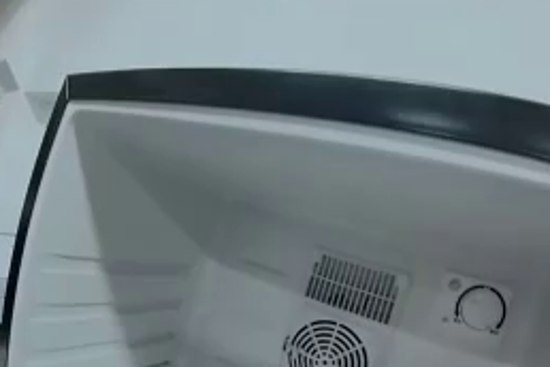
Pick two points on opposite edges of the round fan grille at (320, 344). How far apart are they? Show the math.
Real size ≈ 8.3 cm
Opposite edges: (286, 340), (367, 350)
Size in pixels = √((367 − 286)² + (350 − 340)²) = 82 px
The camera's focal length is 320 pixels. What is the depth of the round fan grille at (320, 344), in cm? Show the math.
Distance from the camera = focal length × real size / size in pixels = 320 × 8.3 / 82 = 32.4 cm
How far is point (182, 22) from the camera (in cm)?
106.8
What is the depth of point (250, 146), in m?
0.157
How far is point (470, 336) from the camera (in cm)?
25.9
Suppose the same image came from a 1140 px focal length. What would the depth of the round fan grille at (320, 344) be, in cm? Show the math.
Distance from the camera = focal length × real size / size in pixels = 1140 × 8.3 / 82 = 115.4 cm
